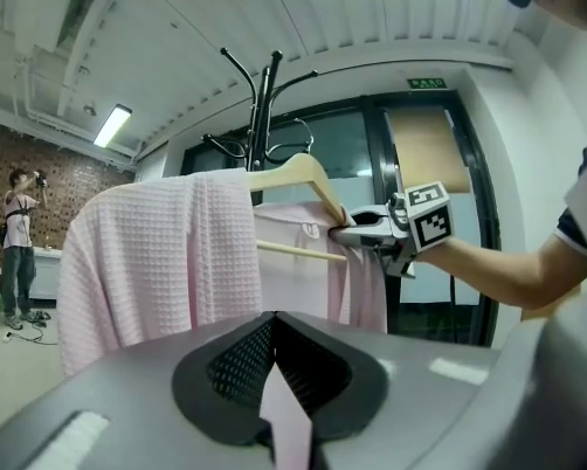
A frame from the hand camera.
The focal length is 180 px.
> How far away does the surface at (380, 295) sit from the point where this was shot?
31.6 cm
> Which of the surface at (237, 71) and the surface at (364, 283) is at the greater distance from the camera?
The surface at (237, 71)
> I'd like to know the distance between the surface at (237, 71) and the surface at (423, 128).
187.1 cm
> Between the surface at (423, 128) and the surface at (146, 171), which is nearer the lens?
The surface at (423, 128)
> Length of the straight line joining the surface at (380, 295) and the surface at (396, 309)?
112.2 cm
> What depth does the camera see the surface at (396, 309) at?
116.5 cm
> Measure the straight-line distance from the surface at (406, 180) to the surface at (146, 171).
364.5 cm
